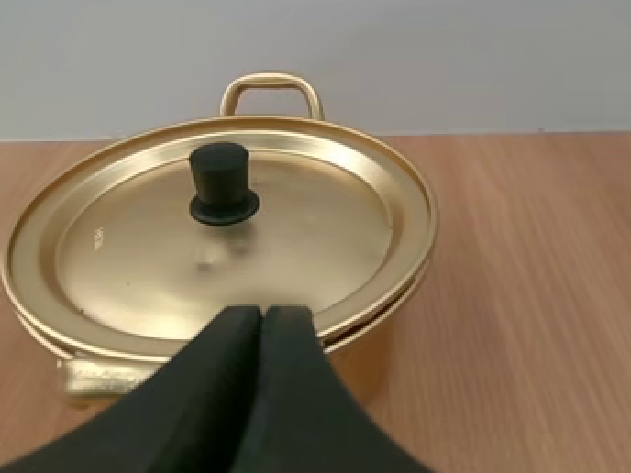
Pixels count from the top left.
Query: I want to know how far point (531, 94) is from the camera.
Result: 47.5 cm
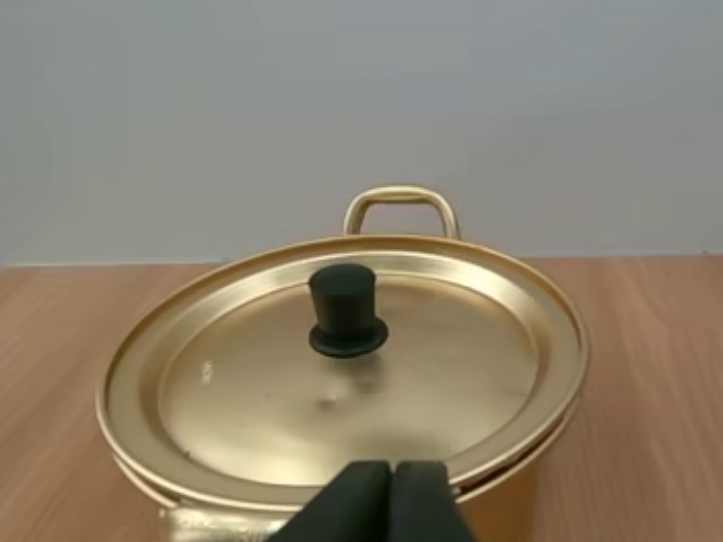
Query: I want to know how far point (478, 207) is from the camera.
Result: 48.4 cm
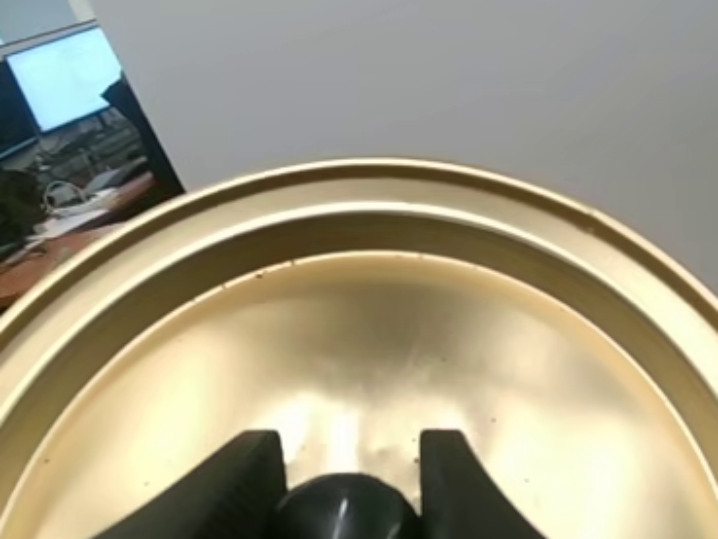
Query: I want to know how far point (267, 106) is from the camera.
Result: 64.5 cm
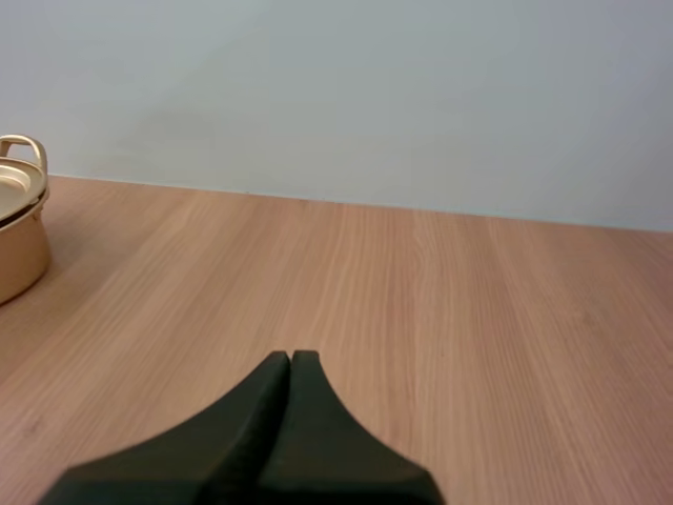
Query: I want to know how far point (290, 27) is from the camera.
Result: 39.1 cm
